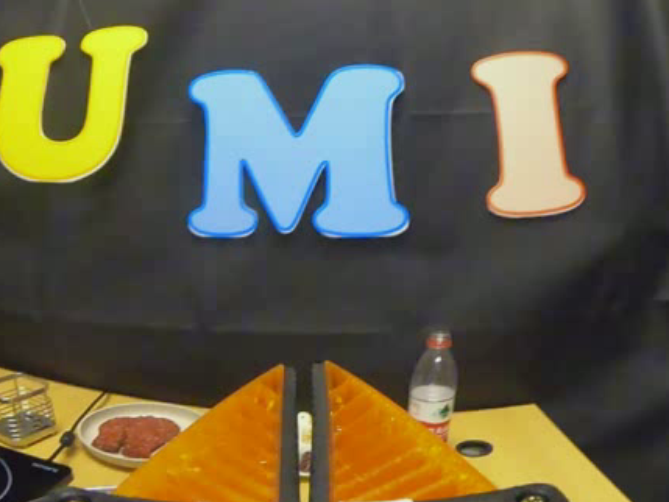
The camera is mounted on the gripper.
The z-distance from the camera to the spot at pixel (x=191, y=279) is 79.2 cm.
The depth of the spot at pixel (x=549, y=392) is 78.6 cm.
In camera coordinates, the spot at pixel (x=621, y=329) has a depth of 75.7 cm.
Going straight from the spot at pixel (x=91, y=158) to the spot at pixel (x=191, y=279) covers 29.4 cm.
The spot at pixel (x=56, y=136) sits 78.1 cm from the camera.
The direct distance between the spot at pixel (x=549, y=392) and the spot at pixel (x=258, y=348) works out to 50.3 cm.
The spot at pixel (x=91, y=158) has a depth from the camera of 77.1 cm.
